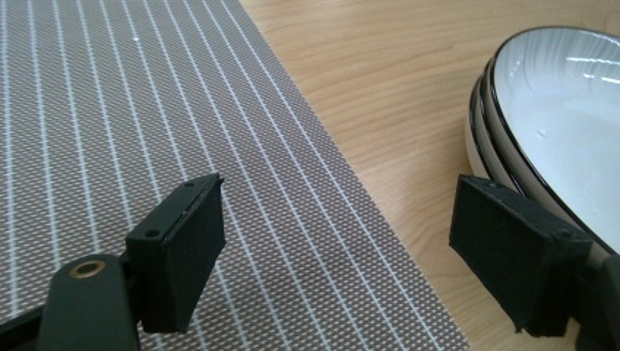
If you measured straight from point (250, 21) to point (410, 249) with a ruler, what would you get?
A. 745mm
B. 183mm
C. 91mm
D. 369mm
B.
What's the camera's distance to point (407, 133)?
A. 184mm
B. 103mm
A.
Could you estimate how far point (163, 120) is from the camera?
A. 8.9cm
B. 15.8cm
B.
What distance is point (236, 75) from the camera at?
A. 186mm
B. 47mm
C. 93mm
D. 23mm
A.
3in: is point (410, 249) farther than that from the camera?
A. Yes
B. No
A.
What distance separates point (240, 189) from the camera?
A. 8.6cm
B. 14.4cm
B.
